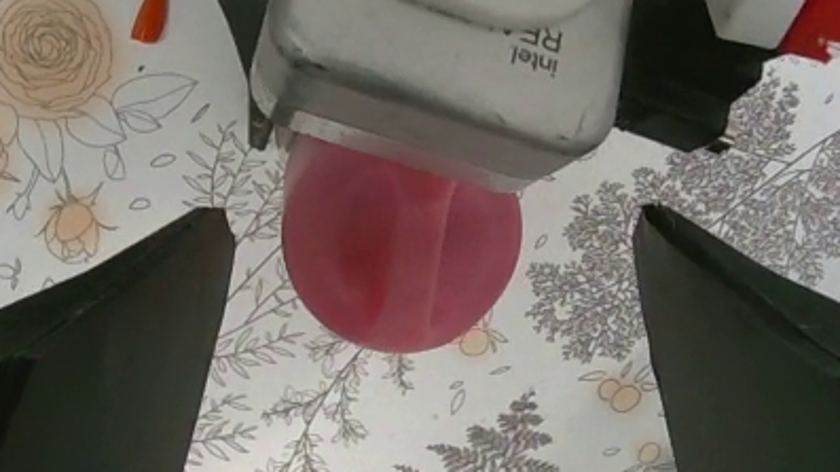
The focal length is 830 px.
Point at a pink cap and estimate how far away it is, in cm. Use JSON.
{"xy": [403, 257], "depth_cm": 13.1}
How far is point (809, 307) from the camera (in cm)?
9.5
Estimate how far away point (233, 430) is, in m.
0.273
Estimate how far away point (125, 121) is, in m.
0.253
